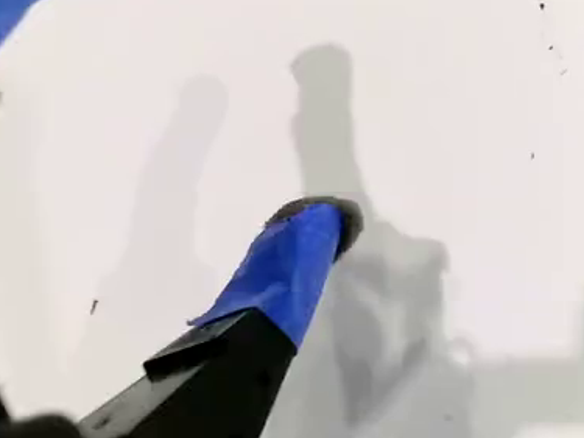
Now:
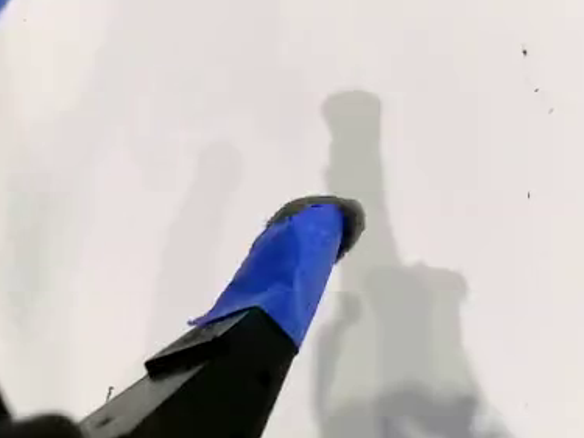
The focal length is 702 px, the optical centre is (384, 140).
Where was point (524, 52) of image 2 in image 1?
[541, 5]
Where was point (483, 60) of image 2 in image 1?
[498, 6]
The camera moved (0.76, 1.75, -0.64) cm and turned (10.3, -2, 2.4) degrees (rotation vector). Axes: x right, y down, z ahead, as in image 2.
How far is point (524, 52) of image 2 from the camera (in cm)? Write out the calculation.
In image 1: (541, 5)
Lens distortion: small
Corrected for the turn = (541, 5) rotated by (-10.3, 2, -2.4) degrees = (561, 125)
Disparity in y = 125 - 52 = 73 px
Pixels from centre = 125 - 140 = -15 px
Depth = (focal length * move down - pixels from centre * move ahead) / disparity = (702 * 1.75 - (-15) * (-0.64)) / 73 = (1228.5 - 9.6) / 73 = 1218.9 / 73 = 16.7 cm
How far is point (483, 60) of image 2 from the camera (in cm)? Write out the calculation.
In image 1: (498, 6)
Lens distortion: small
Corrected for the turn = (498, 6) rotated by (-10.3, 2, -2.4) degrees = (518, 128)
Disparity in y = 128 - 60 = 68 px
Pixels from centre = 128 - 140 = -12 px
Depth = (focal length * move down - pixels from centre * move ahead) / disparity = (702 * 1.75 - (-12) * (-0.64)) / 68 = (1228.5 - 7.68) / 68 = 1220.82 / 68 = 18.0 cm
